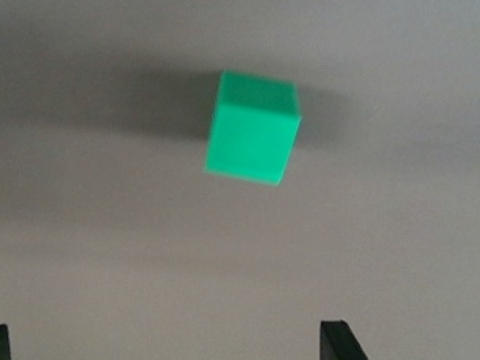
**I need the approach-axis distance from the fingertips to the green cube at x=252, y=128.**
7.2 centimetres.

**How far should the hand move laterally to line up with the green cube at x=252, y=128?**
Right 3.4 centimetres.

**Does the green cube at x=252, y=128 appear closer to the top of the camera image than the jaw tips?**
Yes.

